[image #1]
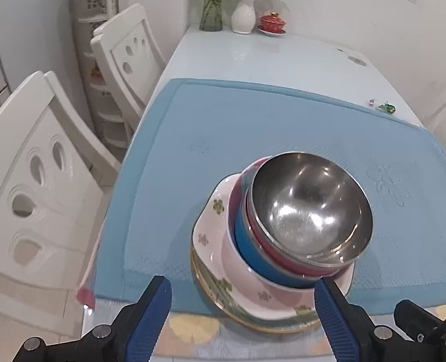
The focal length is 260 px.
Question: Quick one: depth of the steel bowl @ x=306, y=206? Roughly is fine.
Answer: 24 centimeters

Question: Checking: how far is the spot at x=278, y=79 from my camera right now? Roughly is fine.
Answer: 64 centimeters

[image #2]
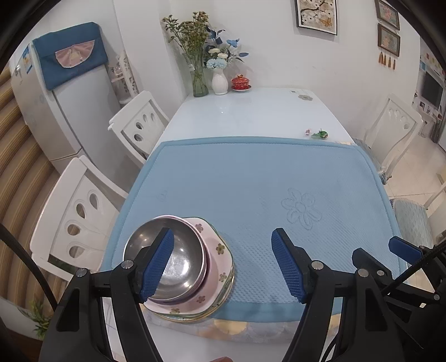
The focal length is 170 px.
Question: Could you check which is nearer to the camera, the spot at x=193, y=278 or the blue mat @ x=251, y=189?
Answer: The spot at x=193, y=278

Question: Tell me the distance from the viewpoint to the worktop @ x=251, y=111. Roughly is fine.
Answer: 69 centimeters

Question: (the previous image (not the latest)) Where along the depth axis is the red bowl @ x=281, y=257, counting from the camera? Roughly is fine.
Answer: 18 centimeters

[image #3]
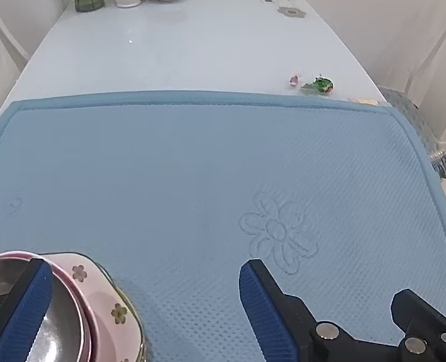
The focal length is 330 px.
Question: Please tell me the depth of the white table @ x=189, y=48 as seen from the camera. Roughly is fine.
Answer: 67 centimeters

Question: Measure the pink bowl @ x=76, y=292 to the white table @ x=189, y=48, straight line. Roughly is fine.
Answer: 60 centimeters

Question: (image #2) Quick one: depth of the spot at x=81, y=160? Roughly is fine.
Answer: 39 centimeters

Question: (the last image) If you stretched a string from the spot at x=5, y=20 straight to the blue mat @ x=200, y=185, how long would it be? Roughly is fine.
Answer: 81 centimeters

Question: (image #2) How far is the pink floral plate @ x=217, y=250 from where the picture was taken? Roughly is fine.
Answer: 28 centimeters

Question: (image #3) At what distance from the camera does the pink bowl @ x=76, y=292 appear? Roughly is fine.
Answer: 20 centimeters

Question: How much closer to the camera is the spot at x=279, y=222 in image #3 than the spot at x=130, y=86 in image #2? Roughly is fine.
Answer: 35 centimeters

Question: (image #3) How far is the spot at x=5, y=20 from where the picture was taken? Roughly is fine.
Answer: 72 centimeters

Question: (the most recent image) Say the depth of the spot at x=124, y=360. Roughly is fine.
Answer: 24 centimeters

